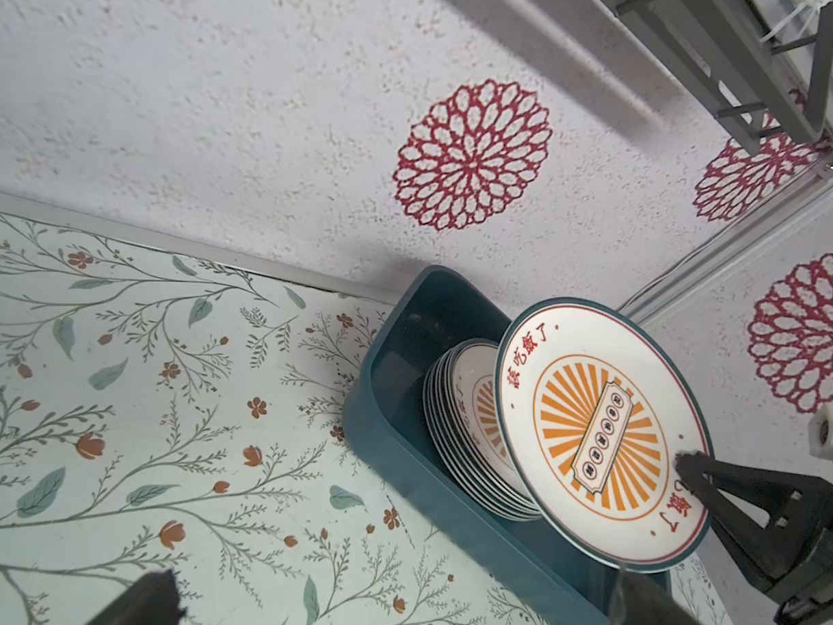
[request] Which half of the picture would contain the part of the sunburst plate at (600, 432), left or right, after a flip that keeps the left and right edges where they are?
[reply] Right
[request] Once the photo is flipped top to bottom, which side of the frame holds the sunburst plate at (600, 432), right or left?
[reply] Right
